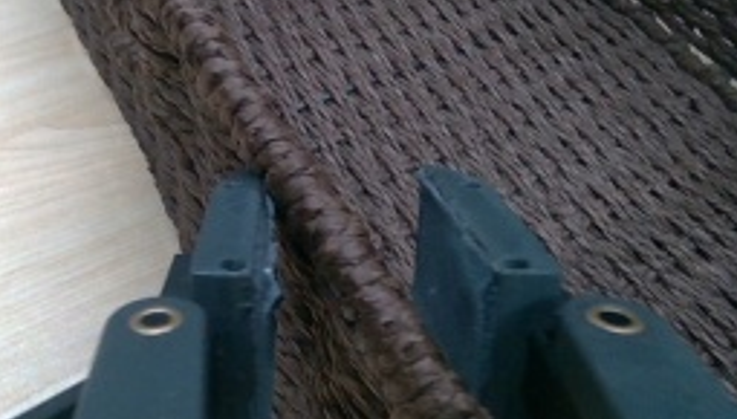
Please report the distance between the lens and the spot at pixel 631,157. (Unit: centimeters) ~25.8 centimeters
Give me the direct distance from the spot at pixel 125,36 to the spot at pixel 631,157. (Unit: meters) ~0.193 meters
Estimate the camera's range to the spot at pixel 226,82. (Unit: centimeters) ~10.8 centimeters
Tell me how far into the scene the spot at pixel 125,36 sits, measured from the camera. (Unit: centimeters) ~18.1 centimeters
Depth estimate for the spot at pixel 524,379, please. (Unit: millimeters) ~82 millimeters
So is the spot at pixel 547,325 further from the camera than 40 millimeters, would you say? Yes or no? Yes
